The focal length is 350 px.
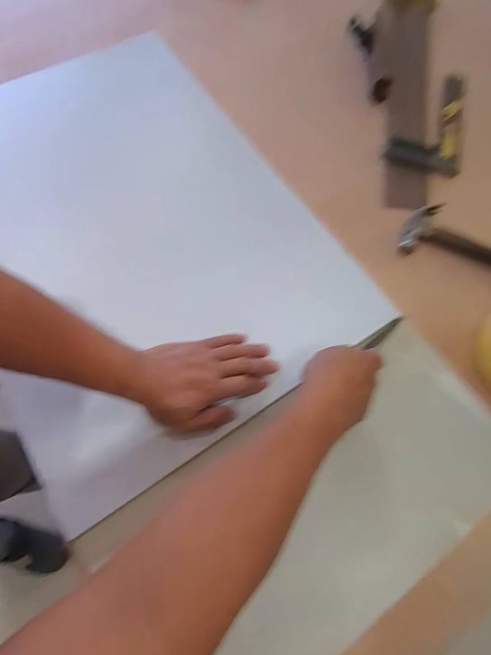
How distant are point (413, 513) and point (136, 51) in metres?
0.816

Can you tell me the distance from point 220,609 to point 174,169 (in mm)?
764

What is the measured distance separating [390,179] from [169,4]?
2.057 ft

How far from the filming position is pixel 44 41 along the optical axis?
889 mm

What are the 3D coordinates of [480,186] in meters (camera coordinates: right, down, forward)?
(0.390, -0.235, 0.586)

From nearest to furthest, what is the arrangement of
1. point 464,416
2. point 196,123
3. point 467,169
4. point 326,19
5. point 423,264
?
1. point 464,416
2. point 423,264
3. point 467,169
4. point 196,123
5. point 326,19

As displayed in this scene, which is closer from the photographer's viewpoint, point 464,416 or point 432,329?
point 464,416

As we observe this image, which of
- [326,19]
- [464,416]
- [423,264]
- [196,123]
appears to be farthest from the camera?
[326,19]

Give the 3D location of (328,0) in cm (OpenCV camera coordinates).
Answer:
(19.4, -76.4, 82.3)

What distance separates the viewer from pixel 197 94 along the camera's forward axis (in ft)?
2.058

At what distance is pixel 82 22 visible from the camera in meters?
0.846

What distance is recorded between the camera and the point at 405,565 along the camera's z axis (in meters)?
0.383

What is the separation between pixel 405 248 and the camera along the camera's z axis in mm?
527

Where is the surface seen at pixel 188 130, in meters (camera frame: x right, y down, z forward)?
(-0.111, -0.384, 0.688)

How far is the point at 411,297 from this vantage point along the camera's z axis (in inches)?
21.34

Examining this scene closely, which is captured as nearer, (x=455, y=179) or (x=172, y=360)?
(x=172, y=360)

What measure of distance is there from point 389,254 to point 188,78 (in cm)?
45.8

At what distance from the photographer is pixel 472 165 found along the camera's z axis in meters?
0.584

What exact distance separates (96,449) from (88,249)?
665mm

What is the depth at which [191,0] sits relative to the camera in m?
0.758

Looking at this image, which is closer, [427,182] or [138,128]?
[427,182]

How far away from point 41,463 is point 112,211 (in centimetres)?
64.1

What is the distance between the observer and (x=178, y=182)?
787mm
